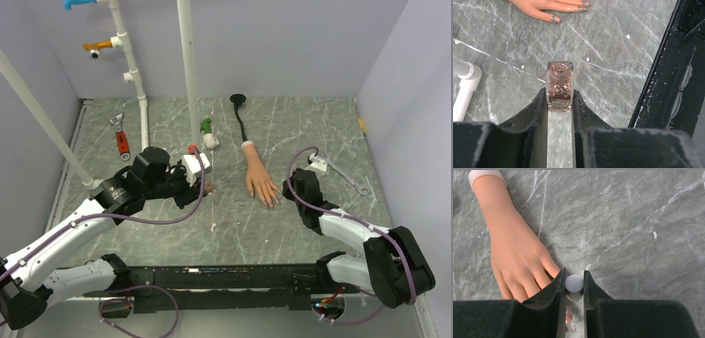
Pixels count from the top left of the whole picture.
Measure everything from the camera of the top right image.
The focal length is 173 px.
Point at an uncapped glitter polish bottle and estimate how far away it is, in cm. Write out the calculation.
Pixel: (560, 85)
Opposite edges: (546, 86), (573, 86)
Size in pixels = 573 − 546 = 27 px
Actual size ≈ 1.8 cm
Distance = focal length × actual size ÷ size in pixels = 173 × 1.8 ÷ 27 = 11.5 cm
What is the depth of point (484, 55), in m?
0.378
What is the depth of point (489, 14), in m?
0.395
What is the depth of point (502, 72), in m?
0.372
